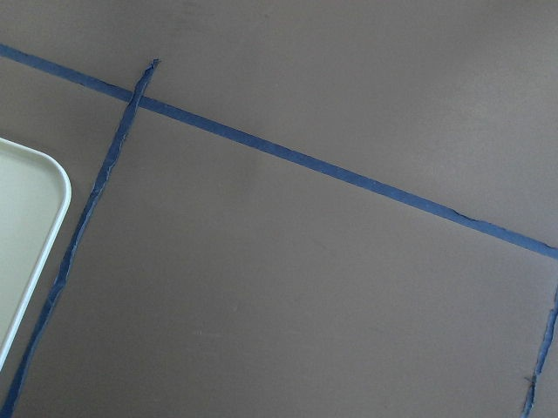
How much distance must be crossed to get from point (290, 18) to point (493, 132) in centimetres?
20.7

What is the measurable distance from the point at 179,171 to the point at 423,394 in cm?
27.7

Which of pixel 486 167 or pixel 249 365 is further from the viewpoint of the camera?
pixel 486 167

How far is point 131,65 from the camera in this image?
0.347 metres

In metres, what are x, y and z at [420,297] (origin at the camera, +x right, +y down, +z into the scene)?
(0.120, 0.073, 0.344)

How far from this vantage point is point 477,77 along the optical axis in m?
0.364

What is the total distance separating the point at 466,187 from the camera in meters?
0.355

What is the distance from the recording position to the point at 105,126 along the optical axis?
34.1 centimetres

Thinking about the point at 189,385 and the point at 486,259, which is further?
the point at 486,259

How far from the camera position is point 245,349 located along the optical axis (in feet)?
1.088

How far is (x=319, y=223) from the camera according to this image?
1.130 feet

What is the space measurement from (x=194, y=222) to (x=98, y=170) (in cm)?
9.1

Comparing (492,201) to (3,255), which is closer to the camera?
(3,255)

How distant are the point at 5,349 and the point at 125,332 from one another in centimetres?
9.1

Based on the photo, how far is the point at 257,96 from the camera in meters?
0.351

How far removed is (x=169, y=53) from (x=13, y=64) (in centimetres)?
13.1

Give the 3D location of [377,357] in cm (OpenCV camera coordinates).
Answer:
(8.1, 12.2, 33.7)

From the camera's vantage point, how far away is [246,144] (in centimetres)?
34.7

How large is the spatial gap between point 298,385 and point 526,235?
0.772 ft

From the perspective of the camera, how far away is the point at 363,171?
0.351 metres

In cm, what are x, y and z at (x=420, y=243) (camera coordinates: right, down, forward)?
(12.1, 2.8, 34.8)
